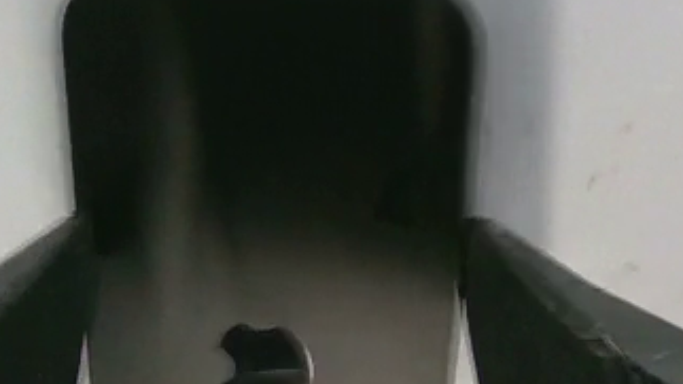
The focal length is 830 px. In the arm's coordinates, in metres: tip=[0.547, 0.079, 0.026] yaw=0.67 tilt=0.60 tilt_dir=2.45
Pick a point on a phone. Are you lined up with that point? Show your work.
Phone: pixel (272, 124)
Spot straight below the gripper: (278, 234)
Error right in the picture ≈ 0.000 m
Error up in the picture ≈ 0.023 m
Picture right, in the arm's axes = (cos(yaw), sin(yaw)) = (cos(0.67), sin(0.67)) = (0.784, 0.621)
Picture up, in the arm's axes = (-sin(yaw), cos(yaw)) = (-0.621, 0.784)
Move = error right × picture right + error up × picture up = 0.000 × (0.784, 0.621) + 0.023 × (-0.621, 0.784) = (-0.014, 0.018) m
Target = tip + move = (0.547, 0.079) + (-0.014, 0.018) = (0.533, 0.097) m
Distance to move = √((-0.014)² + 0.018²) = 0.023 m
Lined up (within 0.02 m)? 0.023 ≥ 0.02, so no
